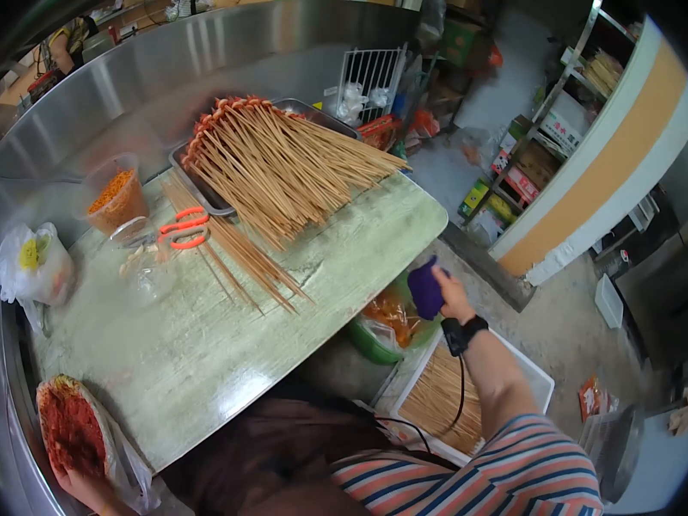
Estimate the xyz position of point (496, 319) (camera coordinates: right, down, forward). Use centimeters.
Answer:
(71.8, 27.5, 106.9)

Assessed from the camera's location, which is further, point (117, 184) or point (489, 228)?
point (489, 228)

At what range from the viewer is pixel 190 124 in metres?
0.548

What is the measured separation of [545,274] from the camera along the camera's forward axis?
3.356ft

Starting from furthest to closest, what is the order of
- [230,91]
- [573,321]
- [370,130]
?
[573,321]
[370,130]
[230,91]

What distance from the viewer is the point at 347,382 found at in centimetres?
86.3

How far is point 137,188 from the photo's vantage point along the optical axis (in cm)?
38.3

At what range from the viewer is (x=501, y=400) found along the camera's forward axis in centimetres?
30.1

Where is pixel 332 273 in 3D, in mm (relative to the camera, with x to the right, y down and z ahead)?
(-20, 25, 442)

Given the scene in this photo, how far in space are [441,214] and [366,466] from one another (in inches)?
19.69

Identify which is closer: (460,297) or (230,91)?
(460,297)

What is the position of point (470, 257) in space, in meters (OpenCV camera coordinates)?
(0.632, -0.008, 1.218)

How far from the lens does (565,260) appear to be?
0.904 metres

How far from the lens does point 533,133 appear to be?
2.964 ft

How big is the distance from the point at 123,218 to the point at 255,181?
0.888ft

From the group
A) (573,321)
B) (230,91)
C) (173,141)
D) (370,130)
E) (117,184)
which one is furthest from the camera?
(573,321)

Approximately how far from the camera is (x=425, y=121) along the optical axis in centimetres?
167.9

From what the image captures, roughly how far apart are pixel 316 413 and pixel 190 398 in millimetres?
209

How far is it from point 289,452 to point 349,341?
56.4cm

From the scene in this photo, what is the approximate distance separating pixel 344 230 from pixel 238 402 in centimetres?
34.5

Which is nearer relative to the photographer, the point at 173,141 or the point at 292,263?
the point at 292,263

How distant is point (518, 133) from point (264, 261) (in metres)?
2.053

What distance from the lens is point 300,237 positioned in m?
0.467
